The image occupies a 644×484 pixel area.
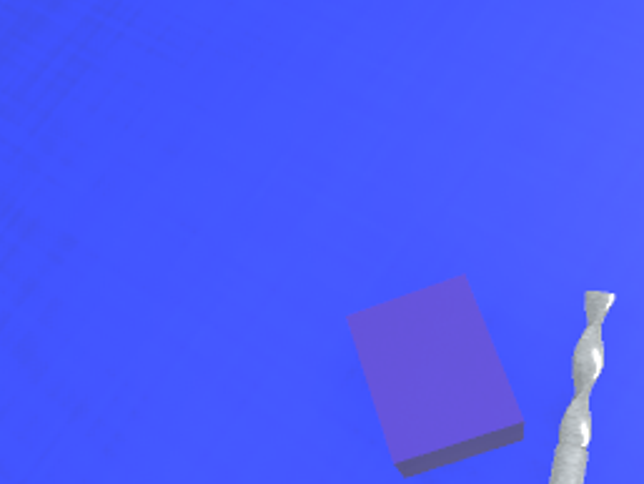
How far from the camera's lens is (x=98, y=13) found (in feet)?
0.77

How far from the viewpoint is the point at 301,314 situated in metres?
0.18

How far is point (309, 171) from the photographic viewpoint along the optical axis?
7.69 inches

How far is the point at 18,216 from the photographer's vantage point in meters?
0.21

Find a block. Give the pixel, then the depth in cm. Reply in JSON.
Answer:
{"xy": [434, 377], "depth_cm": 14.8}

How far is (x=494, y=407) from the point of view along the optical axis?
0.471ft

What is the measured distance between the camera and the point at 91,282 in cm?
19.6

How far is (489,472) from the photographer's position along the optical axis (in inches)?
6.08

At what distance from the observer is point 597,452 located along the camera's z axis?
15.2cm
